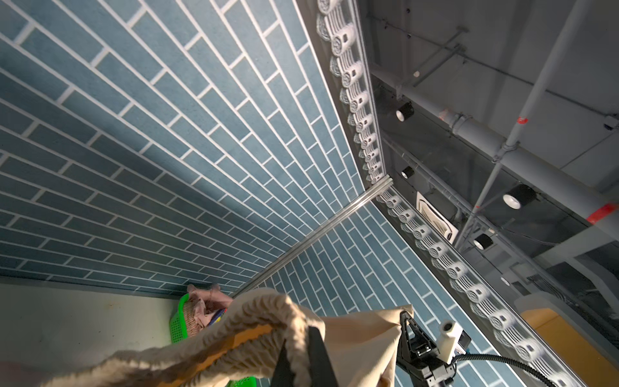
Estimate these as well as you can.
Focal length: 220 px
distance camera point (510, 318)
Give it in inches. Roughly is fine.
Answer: 27
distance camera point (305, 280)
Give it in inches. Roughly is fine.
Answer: 38
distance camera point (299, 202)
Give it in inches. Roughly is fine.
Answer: 32
